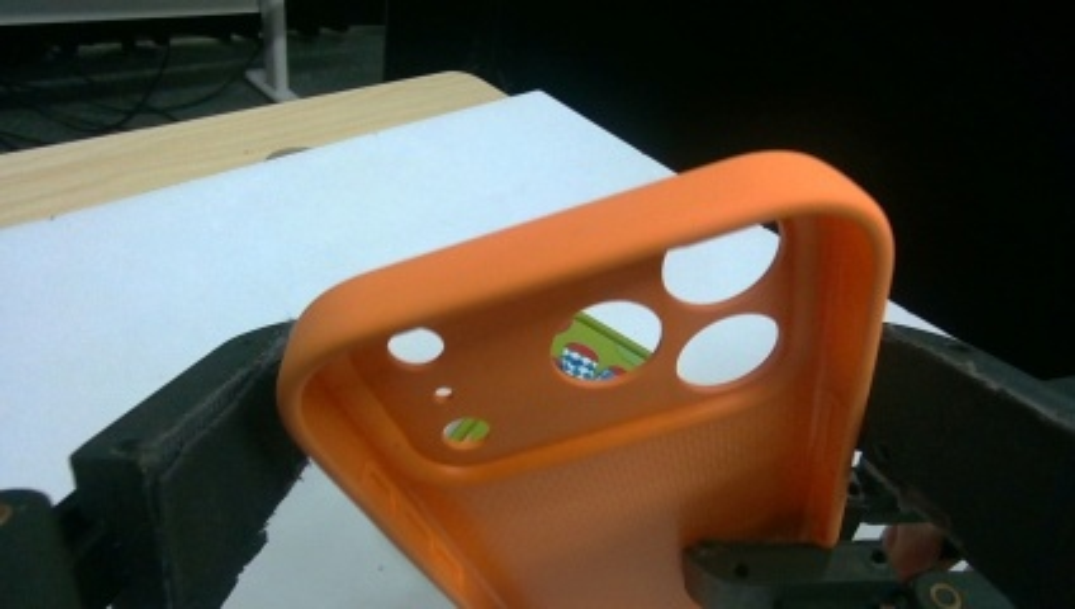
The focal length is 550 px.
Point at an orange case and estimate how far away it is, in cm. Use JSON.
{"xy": [640, 463], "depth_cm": 9.8}
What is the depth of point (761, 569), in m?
0.111
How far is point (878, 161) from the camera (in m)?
0.754
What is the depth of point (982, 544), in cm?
6.8
